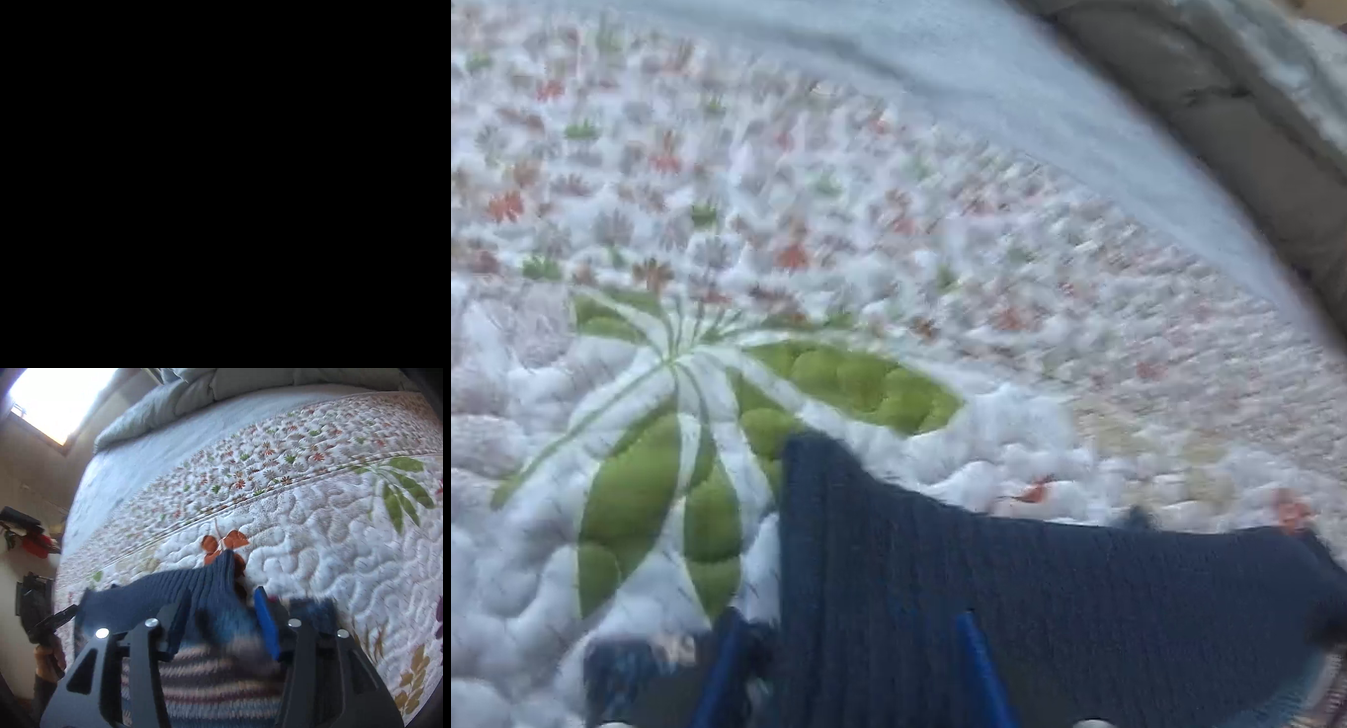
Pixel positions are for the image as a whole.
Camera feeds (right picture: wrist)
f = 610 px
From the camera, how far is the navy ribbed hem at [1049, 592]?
around 7.0 inches

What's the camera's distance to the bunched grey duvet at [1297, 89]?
around 20.6 inches

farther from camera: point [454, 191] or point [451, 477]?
point [454, 191]

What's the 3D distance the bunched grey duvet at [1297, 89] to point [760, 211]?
around 25.4 inches

